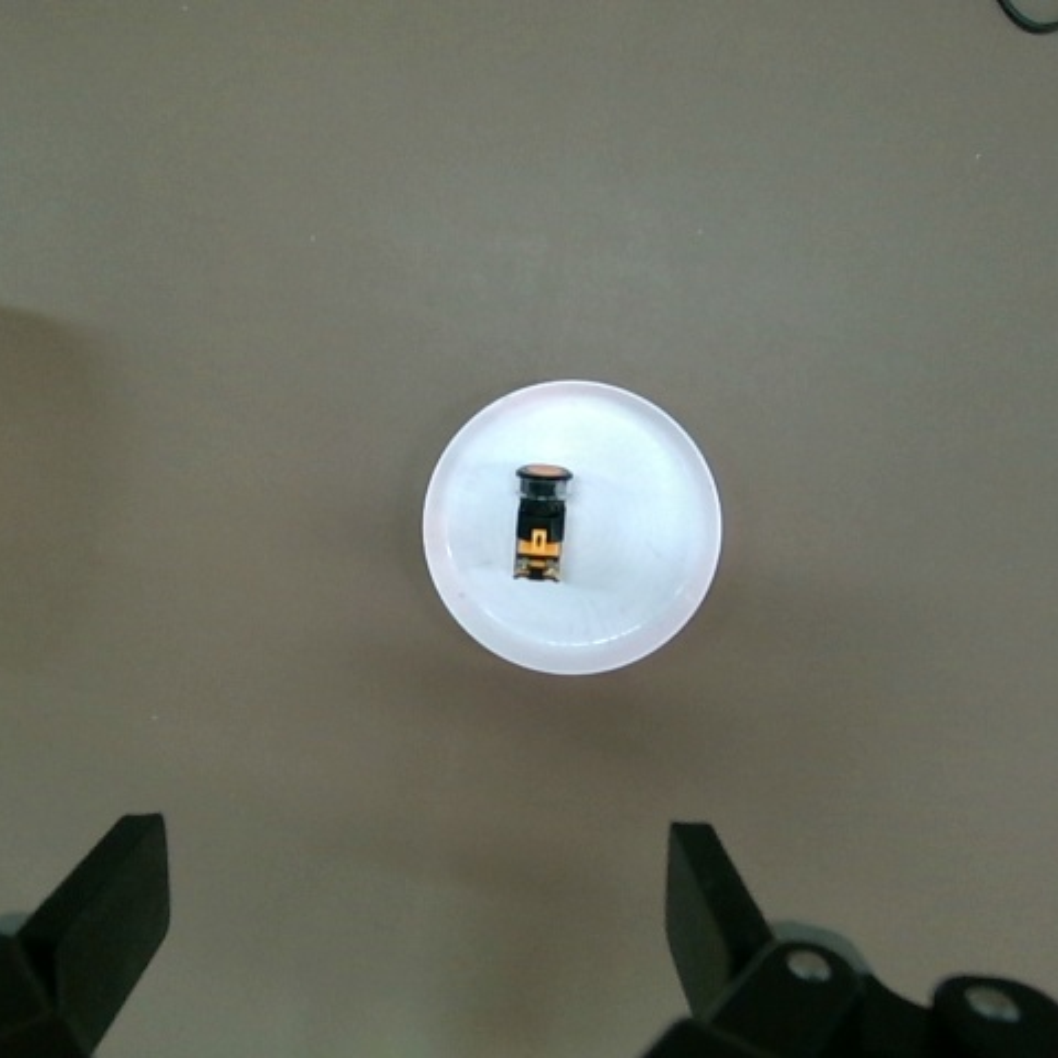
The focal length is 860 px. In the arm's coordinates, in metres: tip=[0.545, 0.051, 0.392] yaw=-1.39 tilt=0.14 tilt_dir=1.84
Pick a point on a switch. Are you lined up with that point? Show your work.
Switch: pixel (536, 521)
Spot straight below the gripper: (539, 554)
Offset right in the picture ≈ -0.002 m
Offset up in the picture ≈ 0.021 m
Picture right, in the arm's axes = (cos(yaw), sin(yaw)) = (cos(-1.39), sin(-1.39)) = (0.180, -0.984)
Picture up, in the arm's axes = (-sin(yaw), cos(yaw)) = (0.984, 0.180)
Move = offset right × picture right + offset up × picture up = -0.002 × (0.180, -0.984) + 0.021 × (0.984, 0.180) = (0.020, 0.006) m
Target = tip + move = (0.545, 0.051) + (0.020, 0.006) = (0.565, 0.057) m
Distance to move = √(0.020² + 0.006²) = 0.021 m
Lined up (within 0.02 m)? 0.021 ≥ 0.02, so no
